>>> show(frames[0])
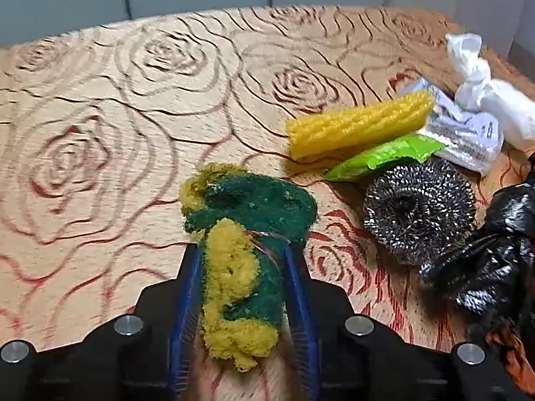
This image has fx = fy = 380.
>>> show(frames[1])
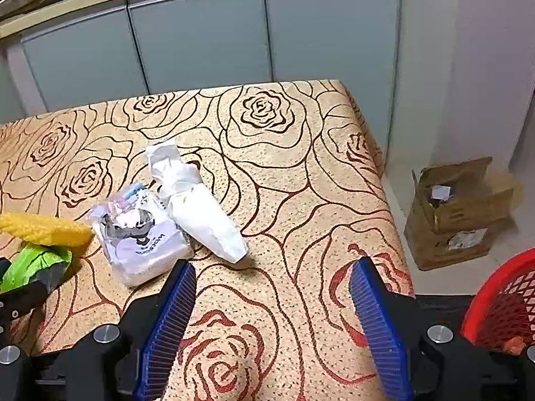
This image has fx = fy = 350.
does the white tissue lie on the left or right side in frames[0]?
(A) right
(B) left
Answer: (A) right
